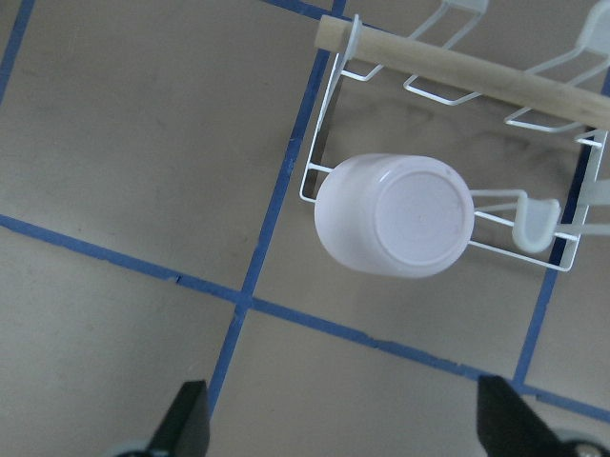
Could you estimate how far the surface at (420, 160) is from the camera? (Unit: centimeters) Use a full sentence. The surface at (420, 160) lies at roughly 20 centimeters from the camera.
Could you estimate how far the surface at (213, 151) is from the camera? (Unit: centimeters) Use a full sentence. The surface at (213, 151) lies at roughly 36 centimeters from the camera.
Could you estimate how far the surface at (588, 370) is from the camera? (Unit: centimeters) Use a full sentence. The surface at (588, 370) lies at roughly 37 centimeters from the camera.
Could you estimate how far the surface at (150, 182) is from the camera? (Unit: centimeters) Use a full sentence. The surface at (150, 182) lies at roughly 36 centimeters from the camera.
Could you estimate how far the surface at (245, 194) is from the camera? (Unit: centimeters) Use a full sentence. The surface at (245, 194) lies at roughly 36 centimeters from the camera.
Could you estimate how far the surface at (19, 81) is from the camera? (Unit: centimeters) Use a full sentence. The surface at (19, 81) lies at roughly 35 centimeters from the camera.
